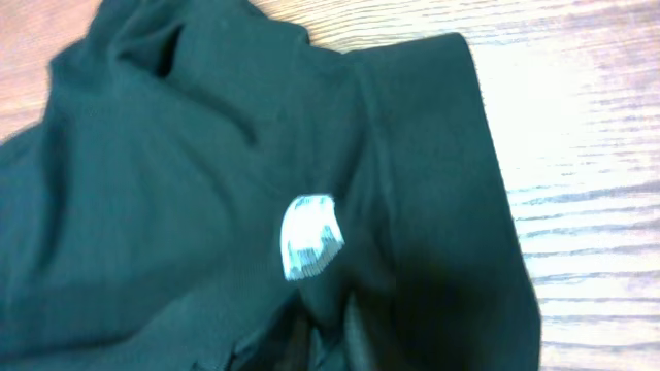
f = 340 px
camera range gap point x=84, y=138 over point x=485, y=65 (inches)	3.2
point x=304, y=247 depth estimate (inches)	7.5
point x=525, y=14 z distance from camera (inches)	7.2
